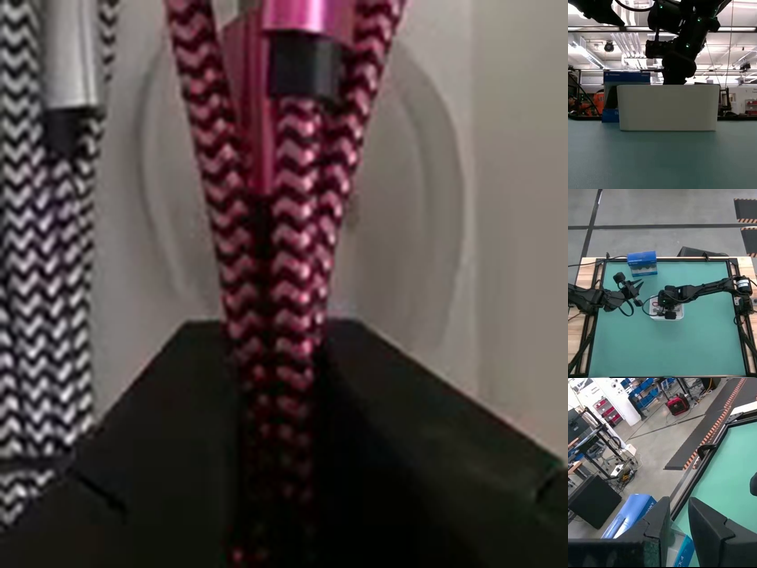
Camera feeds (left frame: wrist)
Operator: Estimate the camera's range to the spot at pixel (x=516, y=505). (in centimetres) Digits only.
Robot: 7
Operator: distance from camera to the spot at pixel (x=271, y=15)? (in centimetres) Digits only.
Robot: 9
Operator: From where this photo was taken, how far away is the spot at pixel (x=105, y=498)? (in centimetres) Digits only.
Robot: 7
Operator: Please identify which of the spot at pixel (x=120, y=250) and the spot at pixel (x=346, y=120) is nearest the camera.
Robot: spot at pixel (x=346, y=120)
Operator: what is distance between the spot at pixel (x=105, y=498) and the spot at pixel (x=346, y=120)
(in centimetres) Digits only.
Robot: 4
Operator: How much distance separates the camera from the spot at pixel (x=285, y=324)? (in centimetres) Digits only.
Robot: 10
